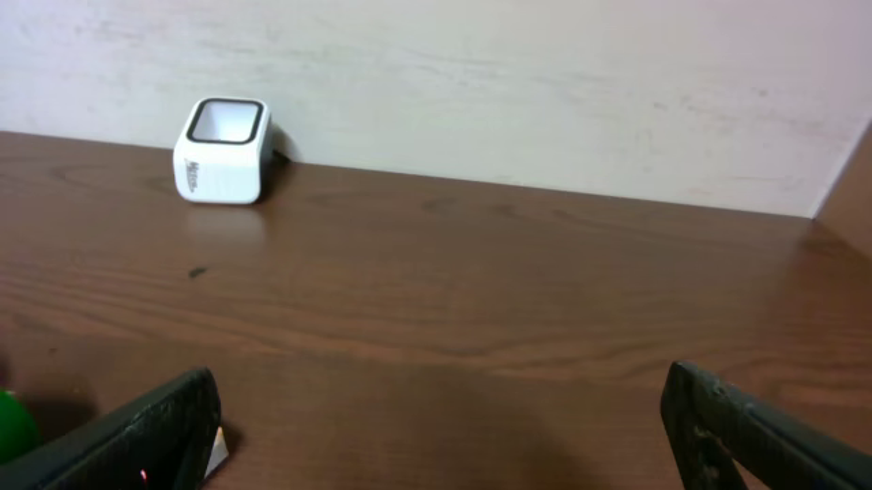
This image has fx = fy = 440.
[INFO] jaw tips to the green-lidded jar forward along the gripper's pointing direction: 8.2cm.
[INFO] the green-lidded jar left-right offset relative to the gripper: Left 19.8cm.
